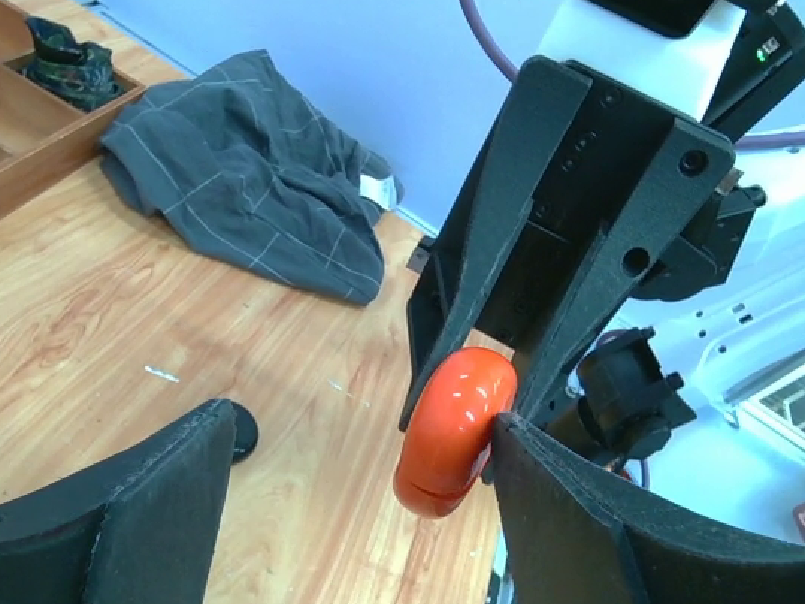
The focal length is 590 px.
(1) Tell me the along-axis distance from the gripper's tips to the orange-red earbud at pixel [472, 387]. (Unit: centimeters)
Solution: 0.7 cm.
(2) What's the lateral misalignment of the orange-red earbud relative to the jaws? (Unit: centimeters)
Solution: Right 2.9 cm.
